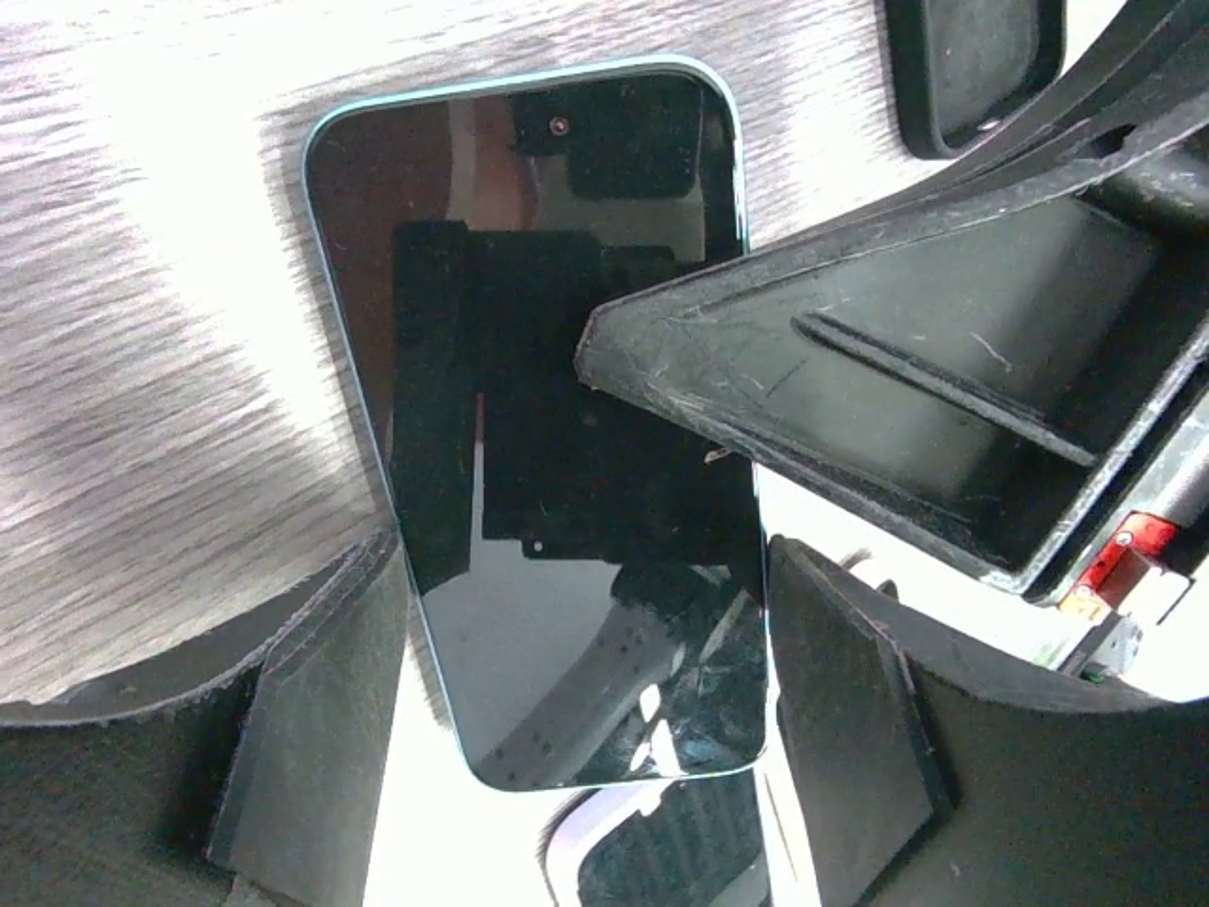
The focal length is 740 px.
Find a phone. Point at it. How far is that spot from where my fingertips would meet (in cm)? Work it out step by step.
Where the fingertips would meet: at (589, 548), depth ≈ 14.9 cm
Phone: at (586, 537), depth ≈ 14.4 cm
Forward = object depth − fingertip depth = 14.4 − 14.9 = -0.5 cm
Right of the fingertips ≈ 0.0 cm
Down from the fingertips ≈ -0.3 cm
Distance = √(forward² + right² + down²) = √((-0.5)² + 0.0² + (-0.3)²) = 0.6 cm
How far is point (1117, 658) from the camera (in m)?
0.468
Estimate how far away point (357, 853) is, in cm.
11.2
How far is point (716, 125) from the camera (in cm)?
12.0
